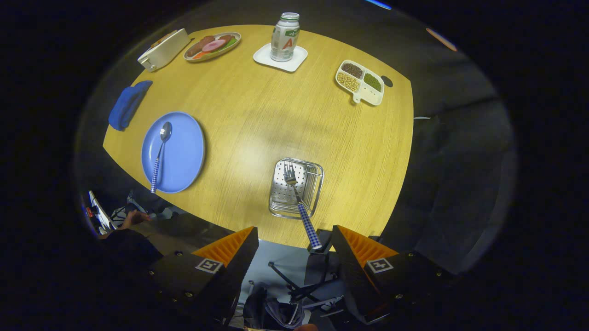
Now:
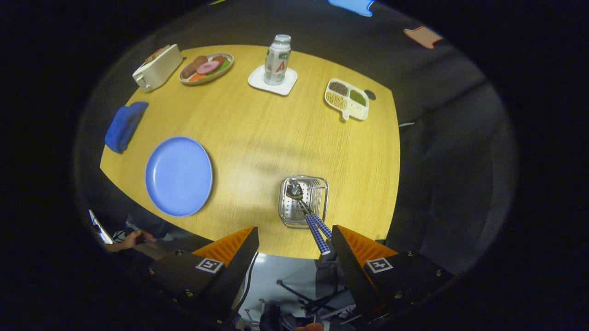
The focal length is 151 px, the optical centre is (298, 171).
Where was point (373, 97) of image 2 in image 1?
[390, 84]
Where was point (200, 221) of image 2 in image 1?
[190, 198]
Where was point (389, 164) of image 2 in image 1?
[397, 157]
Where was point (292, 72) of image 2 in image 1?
[302, 50]
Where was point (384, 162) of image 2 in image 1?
[393, 153]
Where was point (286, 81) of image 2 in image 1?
[294, 58]
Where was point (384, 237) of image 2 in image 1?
[378, 233]
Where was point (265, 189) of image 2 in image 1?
[259, 169]
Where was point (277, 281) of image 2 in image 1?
[268, 263]
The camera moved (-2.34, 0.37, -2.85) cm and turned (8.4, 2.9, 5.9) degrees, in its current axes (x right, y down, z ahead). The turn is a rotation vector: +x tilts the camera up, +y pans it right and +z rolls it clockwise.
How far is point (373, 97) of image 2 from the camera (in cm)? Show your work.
Same point in image 1: (390, 84)
Lens distortion: too large to triangulate
Depth ≈ 46.0 cm
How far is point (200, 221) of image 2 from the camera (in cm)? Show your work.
Same point in image 1: (190, 198)
Lens distortion: too large to triangulate
Depth ≈ 27.8 cm
